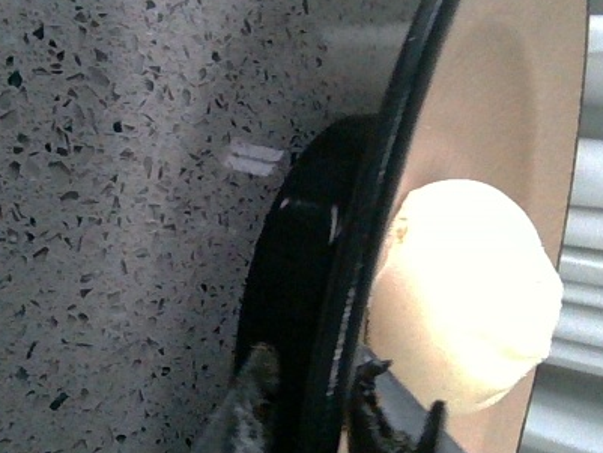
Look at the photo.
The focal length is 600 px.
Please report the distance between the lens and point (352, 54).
173mm
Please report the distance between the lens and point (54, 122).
86mm
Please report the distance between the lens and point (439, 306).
131mm
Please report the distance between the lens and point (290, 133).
148mm
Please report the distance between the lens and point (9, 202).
81mm
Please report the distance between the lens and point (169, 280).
114mm
